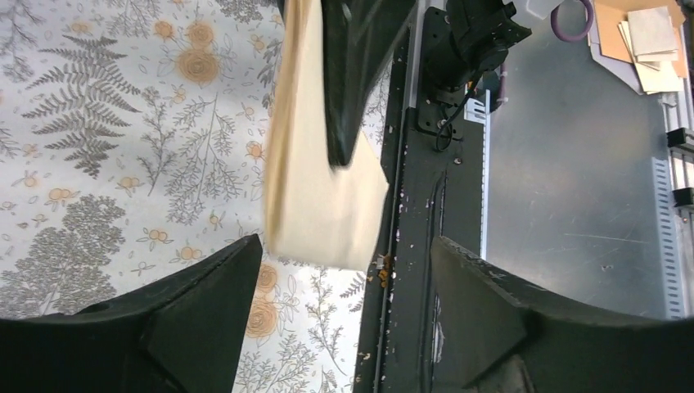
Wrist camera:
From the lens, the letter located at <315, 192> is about 10.8 cm away.
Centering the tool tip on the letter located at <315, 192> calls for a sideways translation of 0.8 cm to the left.
